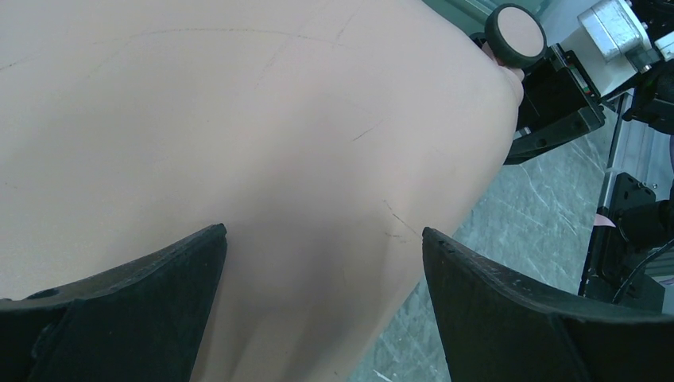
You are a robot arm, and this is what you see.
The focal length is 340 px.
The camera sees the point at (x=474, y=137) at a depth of 8.4 in.
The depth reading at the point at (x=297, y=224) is 6.6 in.
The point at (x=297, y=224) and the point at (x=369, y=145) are 2.4 in apart.
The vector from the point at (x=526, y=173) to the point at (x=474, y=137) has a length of 14.4 in.
